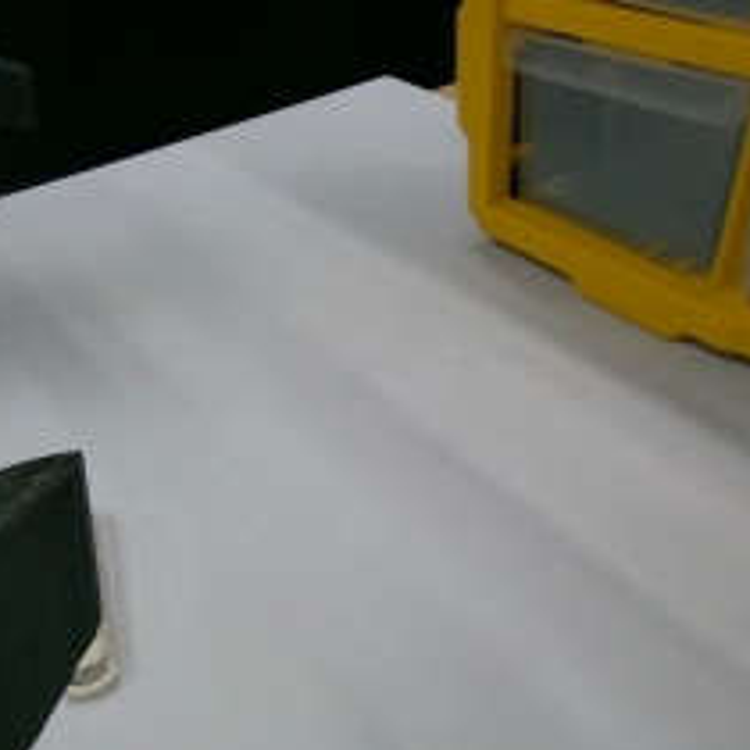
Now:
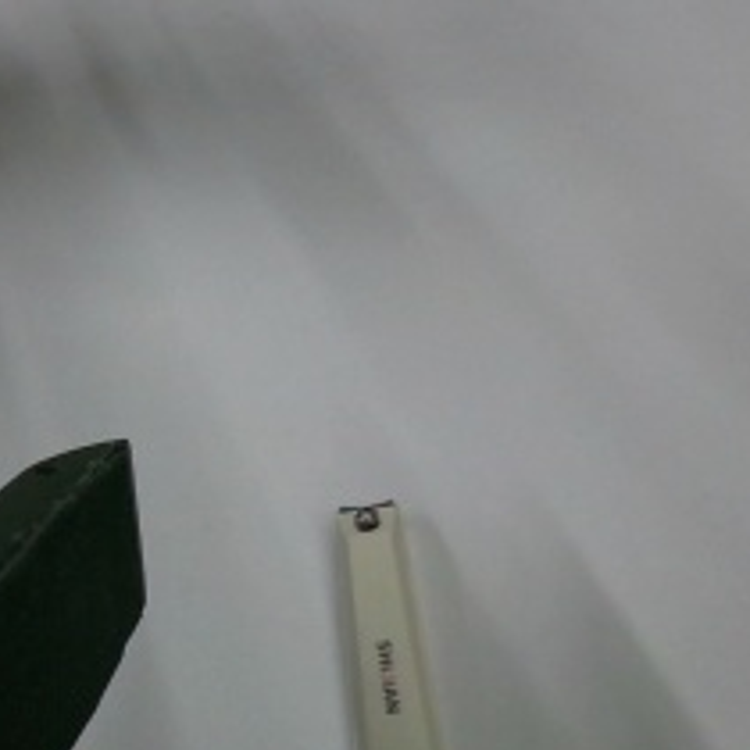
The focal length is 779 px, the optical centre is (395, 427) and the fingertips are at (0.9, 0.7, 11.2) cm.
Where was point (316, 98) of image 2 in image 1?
[61, 320]
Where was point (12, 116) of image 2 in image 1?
out of view
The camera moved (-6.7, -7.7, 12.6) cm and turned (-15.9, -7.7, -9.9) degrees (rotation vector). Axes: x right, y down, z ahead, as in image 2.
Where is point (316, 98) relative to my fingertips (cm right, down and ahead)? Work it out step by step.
In image 1: (61, 320)
Lens distortion: small
Corrected for the turn = (61, 320) rotated by (15.9, 7.7, 9.9) degrees = (198, 45)
Shift in x = 198 − 316 = -118 px
Pixels from centre = 198 − 395 = -197 px
Depth = (focal length × move right − pixels from centre × move ahead) ÷ shift = (779 × (-6.7) − (-197) × 12.6) ÷ (-118) = (-5219.3 − (-2482.2)) ÷ (-118) = -2737.1 ÷ (-118) = 23.2 cm
Right of the camera = (x − centre x) × depth ÷ focal length = (316 − 395) × 23.2 ÷ 779 = -2.4 cm
Down from the camera = (y − centre y) × depth ÷ focal length = (98 − 427) × 23.2 ÷ 779 = -9.8 cm
Offset = (right, down, depth) − fingertips = (-2.4, -9.8, 23.2) − (0.9, 0.7, 11.2) = (-3.3, -10.5, 12.0) cm
Would closing now pinch that exact spot? no
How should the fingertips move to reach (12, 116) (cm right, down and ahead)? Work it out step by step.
In image 1: out of view, so can't triangulate
Estimated depth ≈ 23.5 cm
Right of the camera ≈ -11.7 cm
Down from the camera ≈ -9.5 cm
Offset = (right, down, depth) − fingertips = (-11.7, -9.5, 23.5) − (0.9, 0.7, 11.2) = (-12.6, -10.2, 12.3) cm
Would closing now pinch that exact spot? no
